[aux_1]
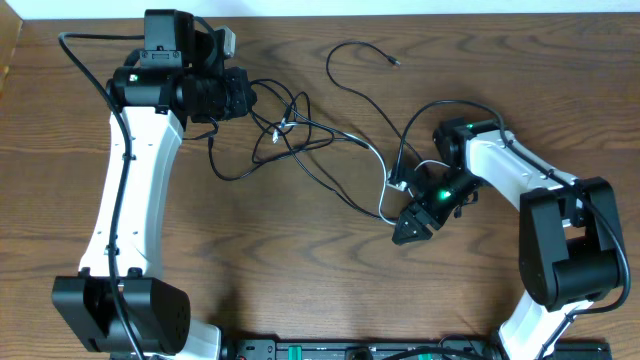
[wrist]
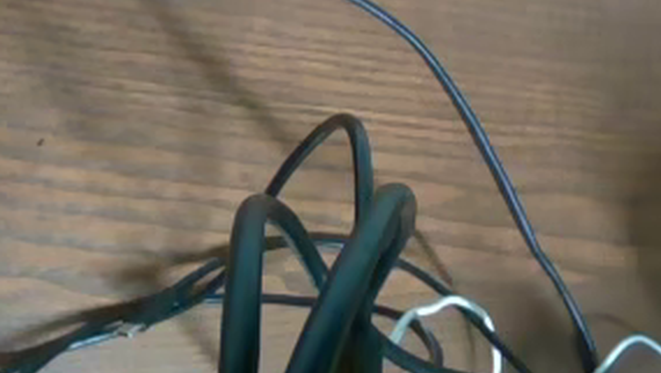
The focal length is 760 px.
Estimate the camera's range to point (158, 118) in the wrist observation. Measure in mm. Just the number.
330

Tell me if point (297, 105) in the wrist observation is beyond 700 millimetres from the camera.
no

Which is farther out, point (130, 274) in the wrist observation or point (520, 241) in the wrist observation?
point (520, 241) in the wrist observation

